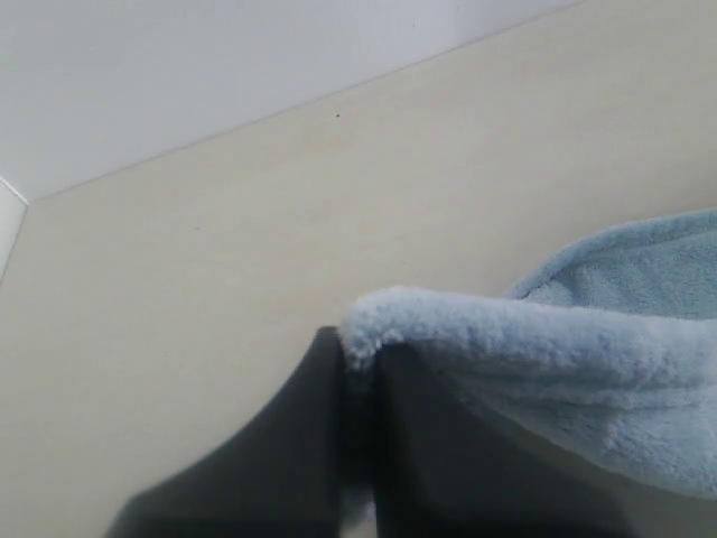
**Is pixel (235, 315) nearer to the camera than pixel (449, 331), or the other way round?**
pixel (449, 331)

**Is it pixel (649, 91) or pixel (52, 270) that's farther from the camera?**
pixel (52, 270)

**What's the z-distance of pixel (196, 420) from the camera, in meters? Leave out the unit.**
0.448

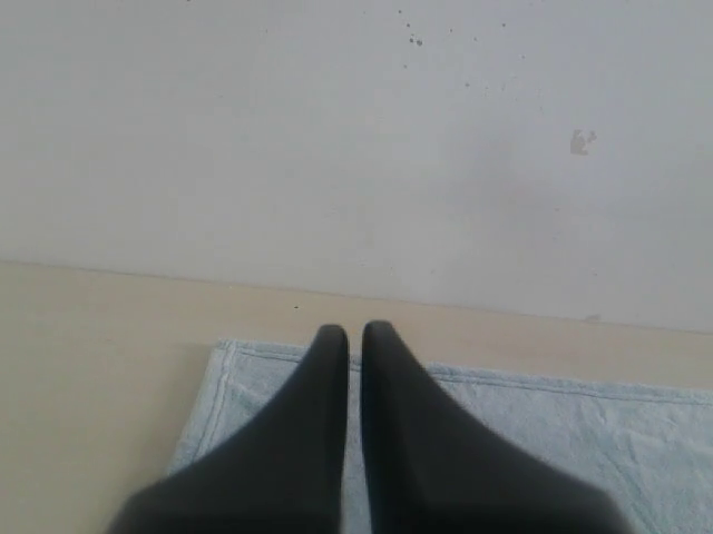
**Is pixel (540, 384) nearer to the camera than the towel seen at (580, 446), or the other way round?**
towel seen at (580, 446)

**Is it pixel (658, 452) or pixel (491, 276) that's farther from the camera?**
pixel (491, 276)

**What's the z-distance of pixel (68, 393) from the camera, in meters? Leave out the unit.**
0.467

